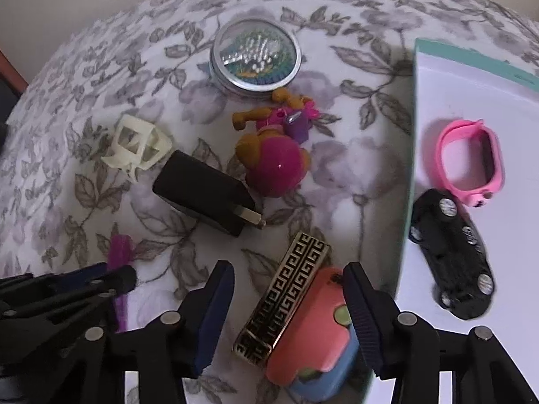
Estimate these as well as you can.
(1) If this photo were printed on thin paper, held up to a light and viewed from the back, on which side would the black toy car at 452,255 be: left or right?
Solution: Left
(2) With x increasing to the right across the image, is the x-coordinate of the black toy car at 452,255 less than that of the gold-and-black patterned bar at 286,301?
Solution: No
(3) With image x growing to the right, if the target is the black charger at 205,198 and the gripper is at the gold-and-black patterned bar at 286,301, is the error (target x minus gripper x) positive or negative?
Solution: Negative
